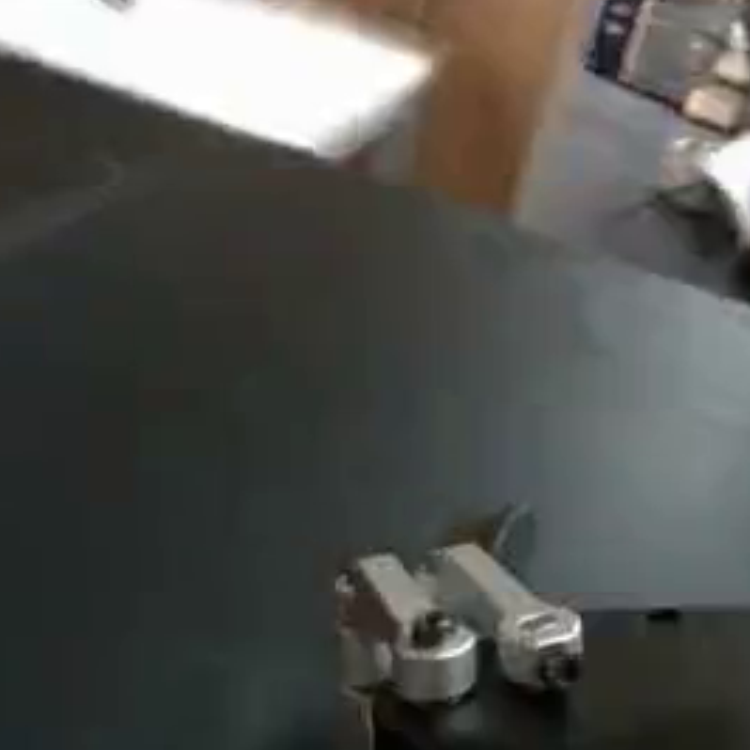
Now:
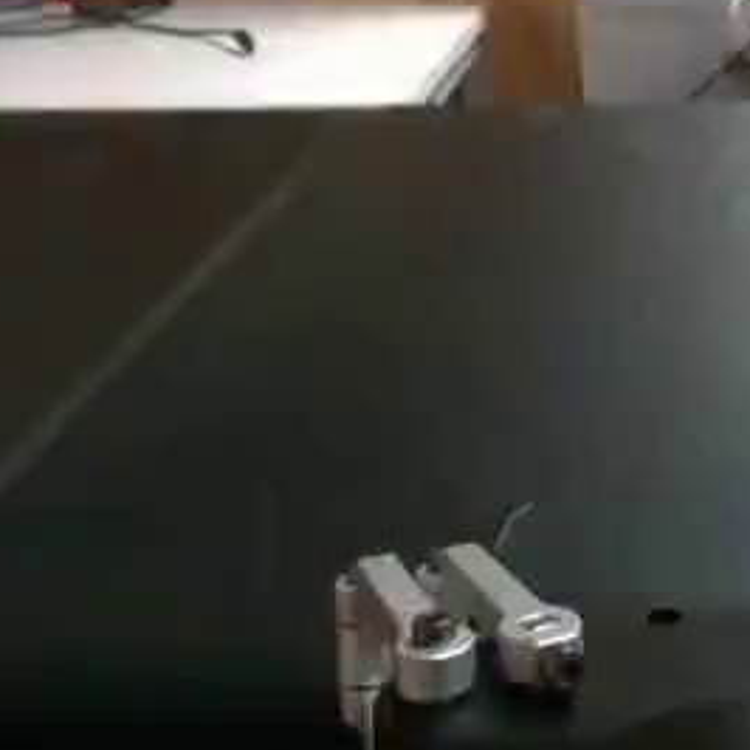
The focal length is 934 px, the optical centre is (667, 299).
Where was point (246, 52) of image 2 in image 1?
[120, 1]
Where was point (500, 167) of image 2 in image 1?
[386, 297]
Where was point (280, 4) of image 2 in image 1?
out of view
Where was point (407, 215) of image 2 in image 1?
[211, 338]
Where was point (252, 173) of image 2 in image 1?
[4, 175]
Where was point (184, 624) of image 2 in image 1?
out of view
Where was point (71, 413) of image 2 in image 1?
out of view
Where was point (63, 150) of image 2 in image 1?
out of view
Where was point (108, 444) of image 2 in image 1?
out of view
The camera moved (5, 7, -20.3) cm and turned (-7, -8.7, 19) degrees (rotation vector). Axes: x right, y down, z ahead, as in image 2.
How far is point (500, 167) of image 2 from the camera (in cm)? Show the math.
In image 1: (386, 297)
Lens distortion: small
Corrected for the turn = (386, 297) rotated by (7, 8.7, -19) degrees = (528, 252)
Parallax in y = 252 - 167 = 85 px
Pixels from centre = 252 - 299 = -47 px
Depth = (focal length × move down - pixels from centre × move ahead) / parallax = (934 × 7 - (-47) × (-20.3)) / 85 = (6538 - 954.1) / 85 = 5583.9 / 85 = 65.7 cm
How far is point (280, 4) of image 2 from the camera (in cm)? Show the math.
In image 1: out of view, so can't triangulate
Depth ≈ 130.7 cm
